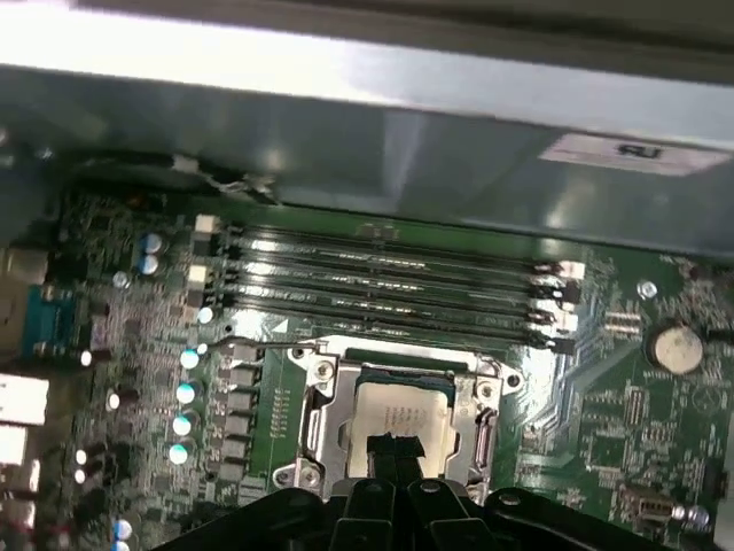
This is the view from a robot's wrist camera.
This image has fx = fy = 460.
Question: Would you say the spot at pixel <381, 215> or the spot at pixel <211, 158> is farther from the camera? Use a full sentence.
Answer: Comparing how far the spot at pixel <381, 215> and the spot at pixel <211, 158> are from the camera, the farther is the spot at pixel <381, 215>.

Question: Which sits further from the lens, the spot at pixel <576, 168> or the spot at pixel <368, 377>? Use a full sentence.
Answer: In terms of distance to the camera, between the spot at pixel <368, 377> and the spot at pixel <576, 168> the larger belongs to the spot at pixel <368, 377>.

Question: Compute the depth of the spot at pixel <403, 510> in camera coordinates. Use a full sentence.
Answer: From the viewpoint of this photo, the spot at pixel <403, 510> is 0.112 metres away.

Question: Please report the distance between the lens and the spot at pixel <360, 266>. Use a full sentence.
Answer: In camera coordinates, the spot at pixel <360, 266> has a depth of 0.198 metres.

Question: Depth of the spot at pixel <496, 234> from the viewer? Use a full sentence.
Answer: The camera is separated from the spot at pixel <496, 234> by 0.196 metres.

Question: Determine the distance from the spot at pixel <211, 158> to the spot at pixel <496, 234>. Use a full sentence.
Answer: The straight-line distance between the spot at pixel <211, 158> and the spot at pixel <496, 234> is 0.119 metres.

